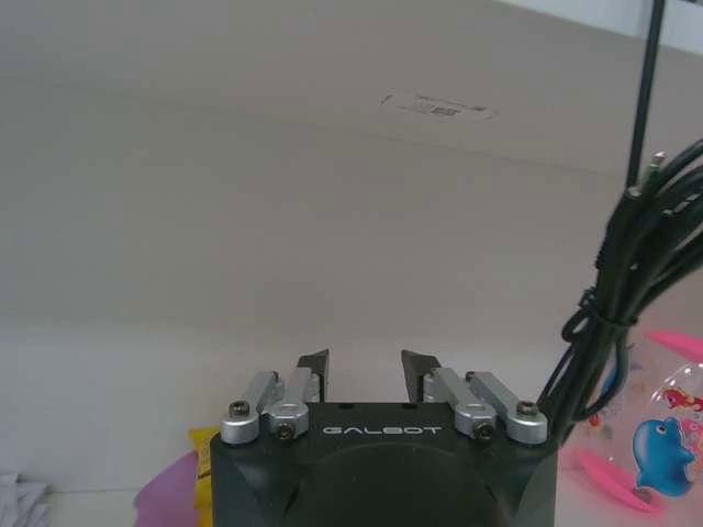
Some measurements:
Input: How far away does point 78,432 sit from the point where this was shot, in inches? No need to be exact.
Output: 15 in
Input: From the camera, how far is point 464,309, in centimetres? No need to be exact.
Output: 47 cm
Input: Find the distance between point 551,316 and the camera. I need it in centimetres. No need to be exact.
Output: 48 cm
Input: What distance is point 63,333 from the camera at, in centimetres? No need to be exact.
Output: 38 cm
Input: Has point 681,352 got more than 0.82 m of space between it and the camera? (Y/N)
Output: N
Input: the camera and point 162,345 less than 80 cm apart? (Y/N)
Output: Y
